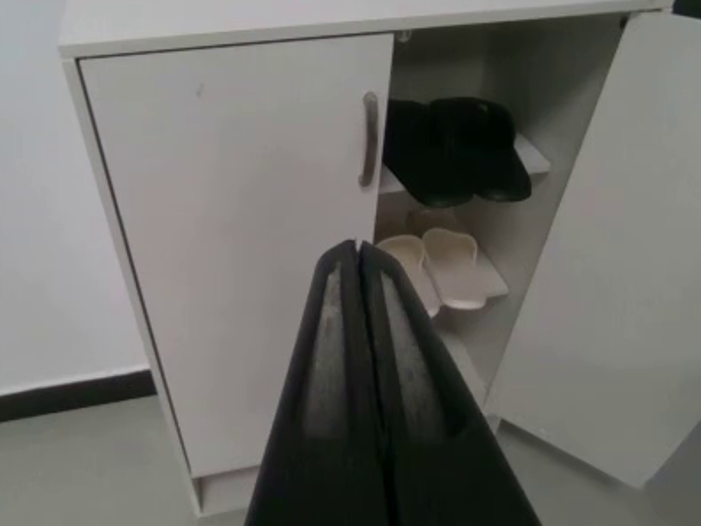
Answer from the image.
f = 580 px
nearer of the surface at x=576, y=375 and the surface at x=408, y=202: The surface at x=576, y=375
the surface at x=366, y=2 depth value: 0.446 m
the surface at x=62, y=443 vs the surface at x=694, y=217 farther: The surface at x=62, y=443
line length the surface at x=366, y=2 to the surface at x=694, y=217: 0.379 m
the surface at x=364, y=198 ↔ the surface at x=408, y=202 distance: 0.352 m
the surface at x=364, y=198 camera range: 0.544 m
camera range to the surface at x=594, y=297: 0.686 m
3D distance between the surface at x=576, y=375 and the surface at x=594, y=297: 0.129 m
